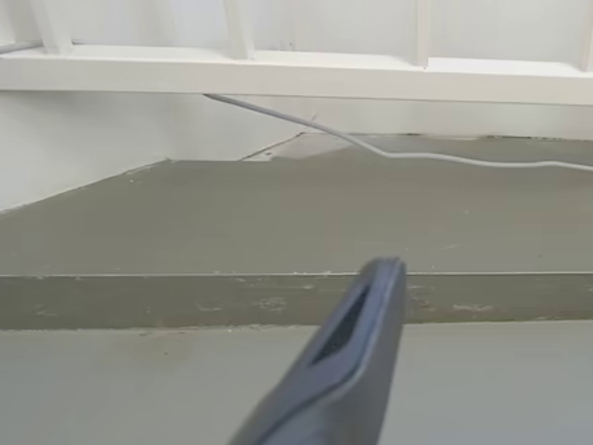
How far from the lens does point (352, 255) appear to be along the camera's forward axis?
742 mm

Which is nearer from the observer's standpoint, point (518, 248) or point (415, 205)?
point (518, 248)

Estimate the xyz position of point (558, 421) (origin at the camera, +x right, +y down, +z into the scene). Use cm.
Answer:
(25.2, 19.9, 60.4)

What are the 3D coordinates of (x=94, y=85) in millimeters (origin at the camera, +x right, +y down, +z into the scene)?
(-198, -141, 772)

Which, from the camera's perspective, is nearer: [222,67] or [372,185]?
[222,67]

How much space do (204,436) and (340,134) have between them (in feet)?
1.51

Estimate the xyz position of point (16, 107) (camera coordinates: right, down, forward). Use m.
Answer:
(-0.287, -0.122, 0.825)

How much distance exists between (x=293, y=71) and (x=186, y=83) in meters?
0.11

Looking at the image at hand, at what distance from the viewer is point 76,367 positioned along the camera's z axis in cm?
76.1

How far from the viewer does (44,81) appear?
30.67 inches

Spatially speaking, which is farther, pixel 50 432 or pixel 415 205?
pixel 415 205

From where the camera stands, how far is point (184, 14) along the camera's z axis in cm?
88.2

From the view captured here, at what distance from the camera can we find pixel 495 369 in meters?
0.67

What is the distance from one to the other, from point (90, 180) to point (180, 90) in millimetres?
217

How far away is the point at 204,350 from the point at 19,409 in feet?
0.56

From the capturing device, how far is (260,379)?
2.325 feet

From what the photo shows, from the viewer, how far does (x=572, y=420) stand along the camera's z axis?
604 millimetres

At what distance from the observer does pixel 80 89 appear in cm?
77.8

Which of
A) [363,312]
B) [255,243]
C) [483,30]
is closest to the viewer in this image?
[363,312]

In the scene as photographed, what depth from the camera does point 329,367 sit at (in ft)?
0.30

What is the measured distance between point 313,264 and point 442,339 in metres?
0.16

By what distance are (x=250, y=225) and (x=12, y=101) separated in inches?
10.82

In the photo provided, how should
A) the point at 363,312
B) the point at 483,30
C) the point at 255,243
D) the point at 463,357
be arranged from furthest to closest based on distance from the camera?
the point at 483,30 > the point at 255,243 > the point at 463,357 > the point at 363,312
